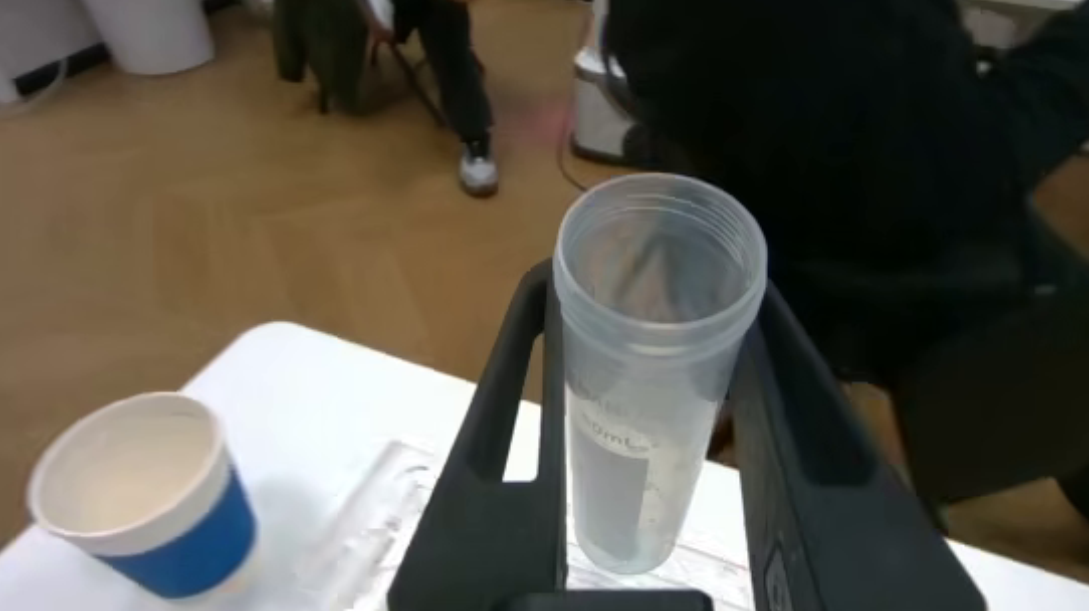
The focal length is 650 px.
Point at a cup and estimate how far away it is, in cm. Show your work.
Pixel: (137, 493)
Edge pixels: (64, 432), (252, 542)
Apparent span = sqrt((252 - 64)^2 + (542 - 432)^2) = 218 px
True span ≈ 10.3 cm
Distance = focal length * true span / apparent span = 650 * 10.3 / 218 = 30.7 cm
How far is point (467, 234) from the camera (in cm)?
174.4
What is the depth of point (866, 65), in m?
0.536
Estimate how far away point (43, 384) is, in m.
1.346
